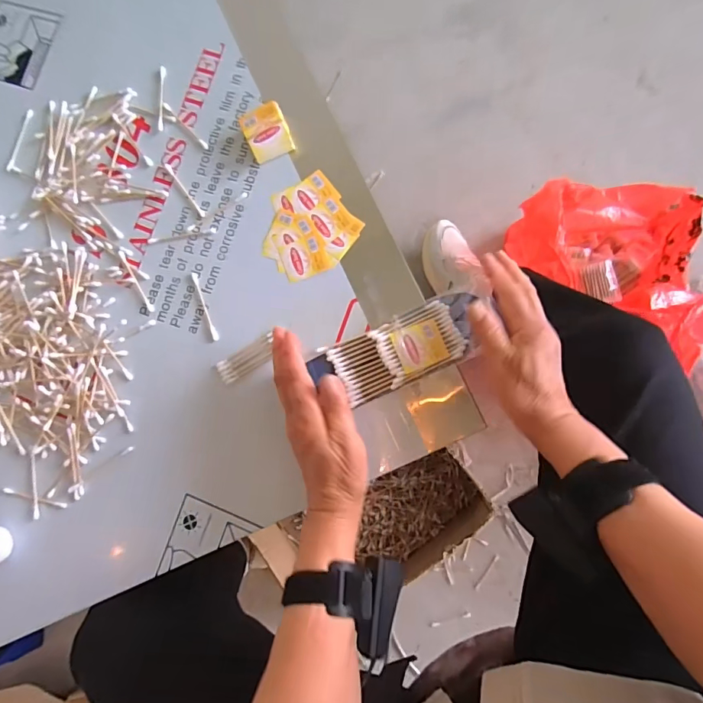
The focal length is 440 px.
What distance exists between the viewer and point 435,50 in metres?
0.908

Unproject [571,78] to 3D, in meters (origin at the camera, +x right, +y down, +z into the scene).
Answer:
(0.442, -0.548, 0.887)

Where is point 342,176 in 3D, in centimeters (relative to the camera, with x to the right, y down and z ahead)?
(-0.9, -17.4, 43.9)

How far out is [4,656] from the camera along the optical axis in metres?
0.825

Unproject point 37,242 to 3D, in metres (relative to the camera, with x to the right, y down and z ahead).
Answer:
(-0.338, -0.117, 0.476)

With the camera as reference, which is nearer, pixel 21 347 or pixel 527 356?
pixel 527 356

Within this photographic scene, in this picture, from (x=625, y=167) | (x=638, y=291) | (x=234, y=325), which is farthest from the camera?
(x=625, y=167)

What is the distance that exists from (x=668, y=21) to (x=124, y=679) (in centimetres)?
138.7

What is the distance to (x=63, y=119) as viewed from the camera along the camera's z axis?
480 mm

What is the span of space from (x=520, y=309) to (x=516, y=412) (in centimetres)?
8.3

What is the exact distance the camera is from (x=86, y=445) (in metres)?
0.444

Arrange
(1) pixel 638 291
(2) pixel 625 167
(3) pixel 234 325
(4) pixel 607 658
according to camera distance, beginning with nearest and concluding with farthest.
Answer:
(4) pixel 607 658 < (3) pixel 234 325 < (1) pixel 638 291 < (2) pixel 625 167

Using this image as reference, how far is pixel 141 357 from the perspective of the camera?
45.2 cm

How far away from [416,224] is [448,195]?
0.083m

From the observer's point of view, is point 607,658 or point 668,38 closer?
point 607,658

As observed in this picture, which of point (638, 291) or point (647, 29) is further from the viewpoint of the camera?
point (647, 29)

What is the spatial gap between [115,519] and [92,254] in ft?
0.895

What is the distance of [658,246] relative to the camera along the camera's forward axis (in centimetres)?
74.8

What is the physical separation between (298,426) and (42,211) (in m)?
0.381

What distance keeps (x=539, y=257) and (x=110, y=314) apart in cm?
56.8

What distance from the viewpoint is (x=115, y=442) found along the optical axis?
1.454 ft

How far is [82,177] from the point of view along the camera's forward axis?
0.471 meters

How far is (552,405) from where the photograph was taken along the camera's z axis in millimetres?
336
